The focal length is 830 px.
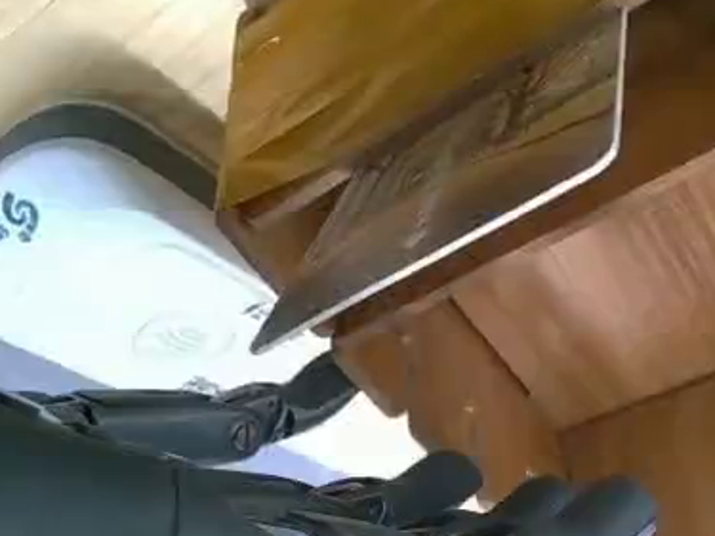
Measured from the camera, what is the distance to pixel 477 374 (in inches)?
8.43

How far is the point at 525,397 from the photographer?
23.4 centimetres

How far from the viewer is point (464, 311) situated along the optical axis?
221 mm

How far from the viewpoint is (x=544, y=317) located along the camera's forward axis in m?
0.219

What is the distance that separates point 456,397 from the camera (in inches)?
7.80

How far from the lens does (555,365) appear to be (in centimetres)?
22.9

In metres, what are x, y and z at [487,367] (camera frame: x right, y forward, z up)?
(0.035, 0.220, -0.027)

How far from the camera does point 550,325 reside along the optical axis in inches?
8.67

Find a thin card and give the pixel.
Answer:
(454, 187)

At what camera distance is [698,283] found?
0.204m
